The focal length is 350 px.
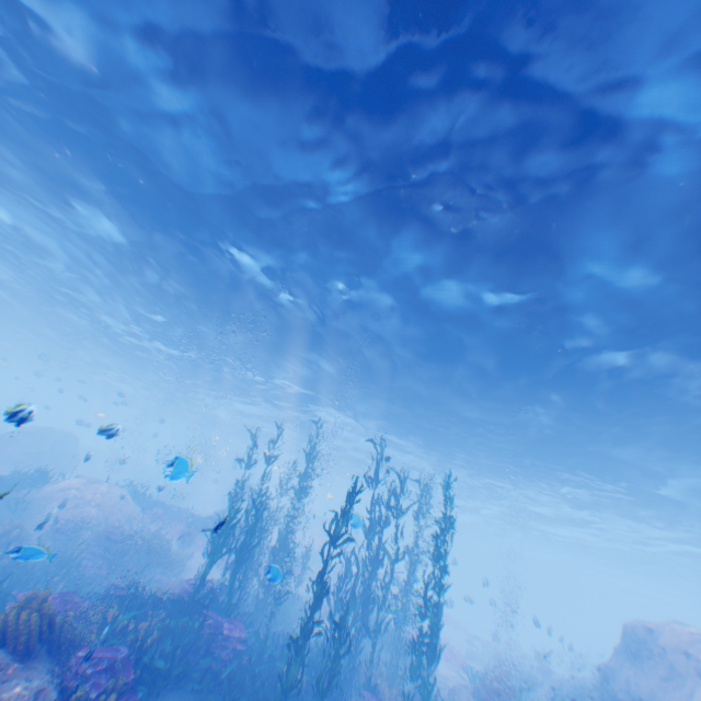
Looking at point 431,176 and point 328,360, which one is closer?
point 431,176

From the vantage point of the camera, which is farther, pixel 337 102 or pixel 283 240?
pixel 283 240

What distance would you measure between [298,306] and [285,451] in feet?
118

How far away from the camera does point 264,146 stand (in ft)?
31.0

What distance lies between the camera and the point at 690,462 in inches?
687

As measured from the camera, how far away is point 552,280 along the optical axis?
10.5 meters

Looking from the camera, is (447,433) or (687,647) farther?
(447,433)

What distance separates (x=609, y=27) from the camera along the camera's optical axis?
5.79 metres

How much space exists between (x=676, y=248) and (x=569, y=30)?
5.79 meters

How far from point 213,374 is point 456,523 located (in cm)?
4854

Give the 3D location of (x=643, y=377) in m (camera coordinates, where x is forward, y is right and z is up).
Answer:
(12.99, 10.86, -0.99)

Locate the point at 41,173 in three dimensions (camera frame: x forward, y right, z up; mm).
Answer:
(13086, -11552, 6604)

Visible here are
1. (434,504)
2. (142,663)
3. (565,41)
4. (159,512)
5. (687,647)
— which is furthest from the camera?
(434,504)

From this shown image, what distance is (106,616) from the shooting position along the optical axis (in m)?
8.78

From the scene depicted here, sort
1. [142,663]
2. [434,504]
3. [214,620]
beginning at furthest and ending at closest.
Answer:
[434,504] → [214,620] → [142,663]

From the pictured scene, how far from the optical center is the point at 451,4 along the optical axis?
6094 millimetres

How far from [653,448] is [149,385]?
136 feet

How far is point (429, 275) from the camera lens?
38.5 ft

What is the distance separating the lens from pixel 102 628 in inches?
333

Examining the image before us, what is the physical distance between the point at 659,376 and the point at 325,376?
15.5 m

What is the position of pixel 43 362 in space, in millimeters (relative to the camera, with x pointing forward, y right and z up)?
(43188, -37857, -1417)

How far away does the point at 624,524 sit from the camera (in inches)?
1175

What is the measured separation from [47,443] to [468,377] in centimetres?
3244
